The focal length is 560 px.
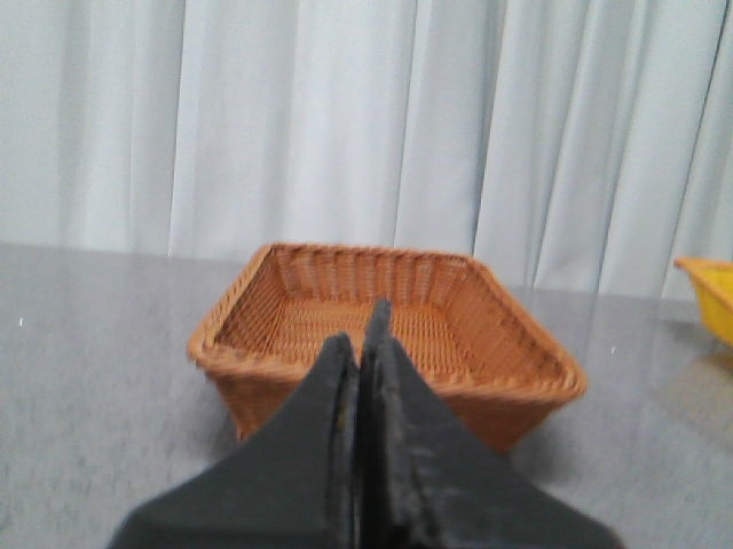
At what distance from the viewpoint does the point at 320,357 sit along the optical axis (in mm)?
102

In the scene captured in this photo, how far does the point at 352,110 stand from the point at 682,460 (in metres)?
0.554

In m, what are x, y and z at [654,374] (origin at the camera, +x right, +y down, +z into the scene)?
(0.271, 0.119, 0.534)

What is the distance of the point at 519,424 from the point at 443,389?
0.059 m

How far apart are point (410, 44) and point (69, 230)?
1.765 ft

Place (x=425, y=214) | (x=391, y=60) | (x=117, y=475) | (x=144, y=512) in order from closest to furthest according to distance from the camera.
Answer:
(x=144, y=512) → (x=117, y=475) → (x=391, y=60) → (x=425, y=214)

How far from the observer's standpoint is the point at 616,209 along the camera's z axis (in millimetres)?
809

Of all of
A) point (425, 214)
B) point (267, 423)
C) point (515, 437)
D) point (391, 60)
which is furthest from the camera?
point (425, 214)

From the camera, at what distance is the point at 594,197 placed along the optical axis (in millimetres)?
811

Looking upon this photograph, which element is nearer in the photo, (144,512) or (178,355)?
(144,512)

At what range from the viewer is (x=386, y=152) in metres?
0.771

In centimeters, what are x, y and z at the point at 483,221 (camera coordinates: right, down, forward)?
(16.4, -3.9, 79.3)

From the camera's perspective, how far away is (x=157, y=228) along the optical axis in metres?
0.794

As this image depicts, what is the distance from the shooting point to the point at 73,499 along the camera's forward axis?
29.2 cm

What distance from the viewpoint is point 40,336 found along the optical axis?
491 mm

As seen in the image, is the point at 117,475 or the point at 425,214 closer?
the point at 117,475

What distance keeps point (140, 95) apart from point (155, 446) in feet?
1.795

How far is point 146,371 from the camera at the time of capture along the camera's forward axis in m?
0.444

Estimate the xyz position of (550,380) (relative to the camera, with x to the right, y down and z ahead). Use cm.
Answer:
(11.6, 8.4, 35.9)

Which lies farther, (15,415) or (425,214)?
(425,214)

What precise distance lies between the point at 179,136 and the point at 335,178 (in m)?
0.217

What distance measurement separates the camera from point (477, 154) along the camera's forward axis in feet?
2.573

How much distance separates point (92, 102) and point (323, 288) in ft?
1.365
